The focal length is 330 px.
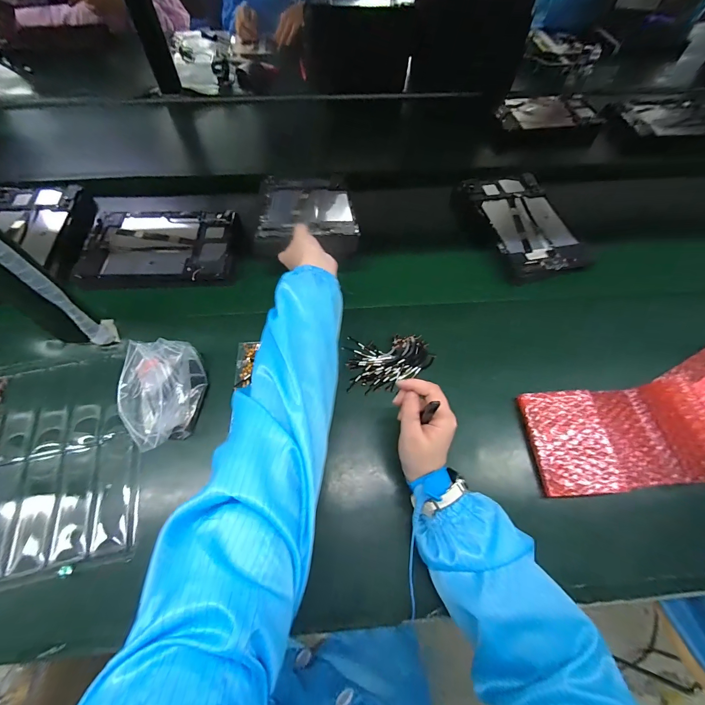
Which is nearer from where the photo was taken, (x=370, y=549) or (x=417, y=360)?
(x=370, y=549)

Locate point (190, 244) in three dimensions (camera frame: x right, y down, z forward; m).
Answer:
(-0.275, -0.184, 0.541)

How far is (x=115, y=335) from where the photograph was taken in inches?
18.49

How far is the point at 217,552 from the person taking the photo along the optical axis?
20.1cm

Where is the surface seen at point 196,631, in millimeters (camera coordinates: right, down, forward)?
(-83, 148, 174)

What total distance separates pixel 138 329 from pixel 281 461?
0.370 metres

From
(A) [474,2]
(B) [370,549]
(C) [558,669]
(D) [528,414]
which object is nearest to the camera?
(C) [558,669]

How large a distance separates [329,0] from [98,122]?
784 millimetres

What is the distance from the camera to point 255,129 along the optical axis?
0.866 meters

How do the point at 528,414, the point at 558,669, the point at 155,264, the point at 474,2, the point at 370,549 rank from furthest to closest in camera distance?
the point at 474,2, the point at 155,264, the point at 528,414, the point at 370,549, the point at 558,669

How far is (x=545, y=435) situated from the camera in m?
0.423

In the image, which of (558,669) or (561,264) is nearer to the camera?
(558,669)

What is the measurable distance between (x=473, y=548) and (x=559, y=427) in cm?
20.5

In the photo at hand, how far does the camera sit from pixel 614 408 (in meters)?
0.458

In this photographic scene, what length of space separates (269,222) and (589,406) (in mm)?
513

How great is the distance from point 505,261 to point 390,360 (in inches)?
11.78

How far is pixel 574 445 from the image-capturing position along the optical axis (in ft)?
1.371

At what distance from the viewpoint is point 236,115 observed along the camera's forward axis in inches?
33.08

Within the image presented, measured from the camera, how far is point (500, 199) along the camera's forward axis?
0.625 metres

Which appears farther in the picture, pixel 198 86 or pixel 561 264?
pixel 198 86

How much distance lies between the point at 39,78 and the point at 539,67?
1414 millimetres

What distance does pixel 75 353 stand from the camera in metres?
0.461

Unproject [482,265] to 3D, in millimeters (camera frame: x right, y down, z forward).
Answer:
(238, -162, 608)
